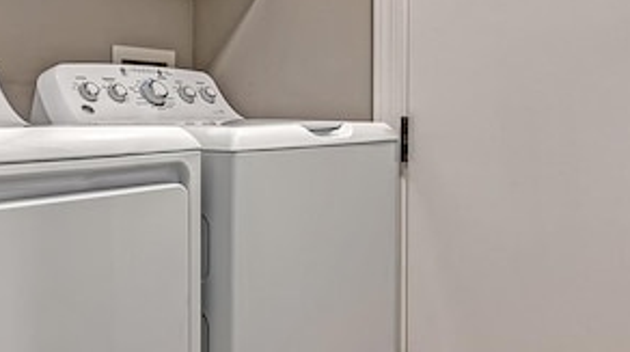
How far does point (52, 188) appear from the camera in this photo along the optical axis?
106cm

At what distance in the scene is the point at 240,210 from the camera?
1341mm

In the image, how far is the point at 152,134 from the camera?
120 centimetres

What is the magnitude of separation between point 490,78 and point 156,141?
902 millimetres

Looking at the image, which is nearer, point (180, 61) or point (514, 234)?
point (514, 234)

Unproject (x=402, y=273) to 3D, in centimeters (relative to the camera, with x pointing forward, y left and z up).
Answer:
(193, -22, -24)

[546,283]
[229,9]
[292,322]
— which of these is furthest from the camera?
[229,9]

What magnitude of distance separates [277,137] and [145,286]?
397 mm

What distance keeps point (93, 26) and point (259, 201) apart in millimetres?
878

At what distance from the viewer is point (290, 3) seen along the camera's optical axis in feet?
6.68

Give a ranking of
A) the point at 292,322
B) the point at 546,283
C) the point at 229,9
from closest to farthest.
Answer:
the point at 292,322, the point at 546,283, the point at 229,9

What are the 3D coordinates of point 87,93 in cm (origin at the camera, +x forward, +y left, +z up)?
(167, 53, 19)

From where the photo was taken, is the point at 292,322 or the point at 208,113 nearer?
the point at 292,322

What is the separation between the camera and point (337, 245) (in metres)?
1.63

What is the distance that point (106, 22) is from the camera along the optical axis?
77.9 inches

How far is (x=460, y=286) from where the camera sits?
1868 mm

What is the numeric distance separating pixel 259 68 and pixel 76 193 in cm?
110

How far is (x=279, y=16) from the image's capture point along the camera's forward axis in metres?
2.06

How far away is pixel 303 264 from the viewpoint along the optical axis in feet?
4.97

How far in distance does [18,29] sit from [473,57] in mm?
1115

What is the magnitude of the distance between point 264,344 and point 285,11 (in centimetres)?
99

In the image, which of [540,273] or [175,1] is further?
[175,1]

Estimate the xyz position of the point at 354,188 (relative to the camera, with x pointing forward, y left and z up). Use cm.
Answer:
(168, -9, -3)
